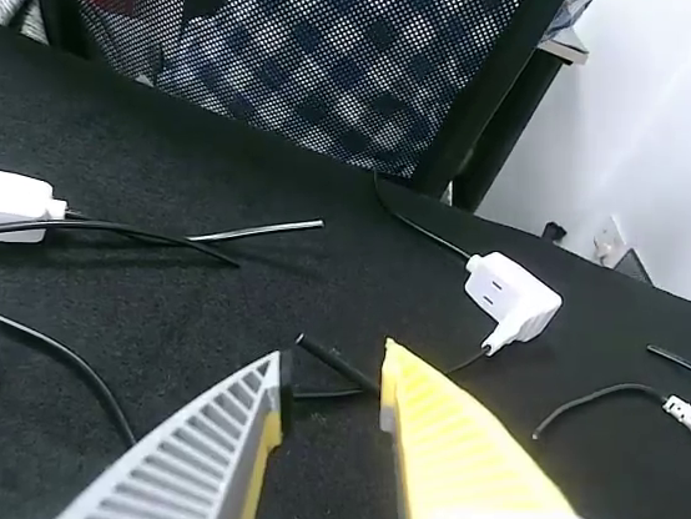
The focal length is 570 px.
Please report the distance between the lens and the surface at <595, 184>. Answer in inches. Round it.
I'd estimate 63 inches.

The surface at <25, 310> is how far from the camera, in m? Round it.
Looks like 0.22 meters.

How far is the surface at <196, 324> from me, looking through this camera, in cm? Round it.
Depth: 24 centimeters.

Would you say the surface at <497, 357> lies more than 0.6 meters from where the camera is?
No.

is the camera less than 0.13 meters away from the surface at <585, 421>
No.

